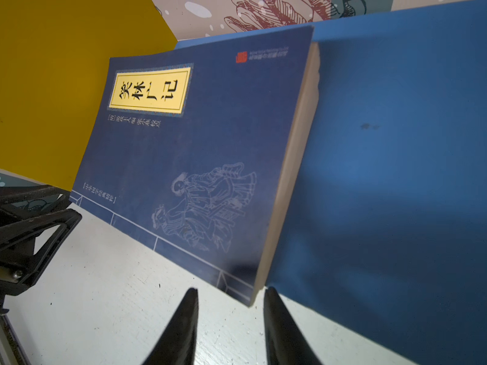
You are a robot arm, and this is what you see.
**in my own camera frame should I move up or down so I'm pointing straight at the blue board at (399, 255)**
up

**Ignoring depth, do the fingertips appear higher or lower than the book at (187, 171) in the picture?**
lower

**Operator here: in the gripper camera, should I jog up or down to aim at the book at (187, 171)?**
up

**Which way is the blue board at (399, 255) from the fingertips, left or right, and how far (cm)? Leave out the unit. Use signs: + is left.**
-8

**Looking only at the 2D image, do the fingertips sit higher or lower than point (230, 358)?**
higher

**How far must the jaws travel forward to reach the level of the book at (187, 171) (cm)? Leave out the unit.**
5

